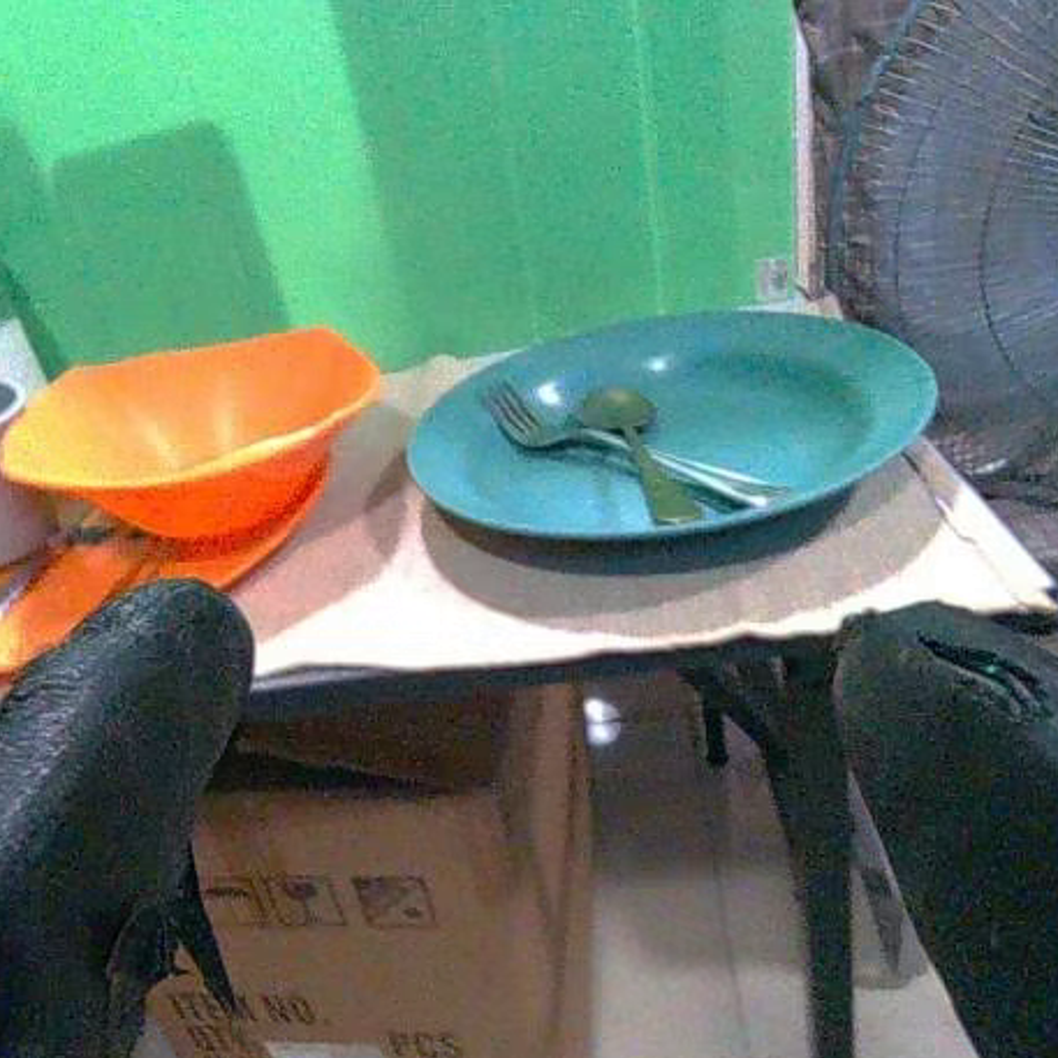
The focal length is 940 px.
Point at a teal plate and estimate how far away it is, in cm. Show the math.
Position in the image: (802, 403)
Edges: (408, 462), (936, 391)
Apparent size = √((936 - 408)² + (462 - 391)²) = 533 px
Real size ≈ 21.6 cm
Distance = focal length · real size / apparent size = 940 · 21.6 / 533 = 38.1 cm
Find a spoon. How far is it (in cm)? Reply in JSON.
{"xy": [621, 410], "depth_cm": 45.1}
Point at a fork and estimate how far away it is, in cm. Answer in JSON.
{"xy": [508, 406], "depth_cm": 47.2}
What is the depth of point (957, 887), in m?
0.08
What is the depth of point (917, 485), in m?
0.36
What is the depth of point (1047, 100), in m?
0.54
